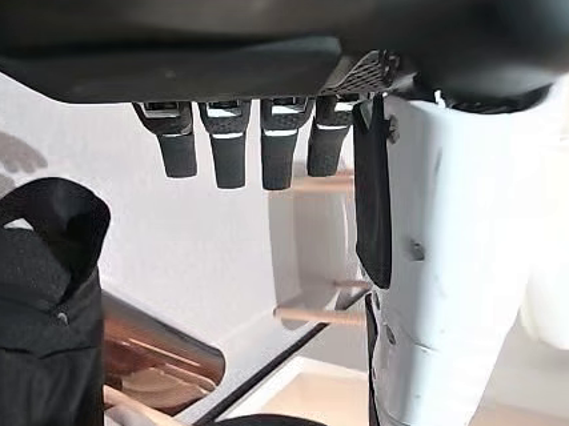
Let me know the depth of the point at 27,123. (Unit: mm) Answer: 568
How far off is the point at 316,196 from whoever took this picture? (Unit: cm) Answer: 125.3
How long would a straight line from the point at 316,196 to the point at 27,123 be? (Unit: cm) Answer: 82.0
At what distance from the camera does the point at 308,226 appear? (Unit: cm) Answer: 121.2
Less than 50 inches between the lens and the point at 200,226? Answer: Yep.
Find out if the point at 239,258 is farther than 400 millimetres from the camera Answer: Yep.
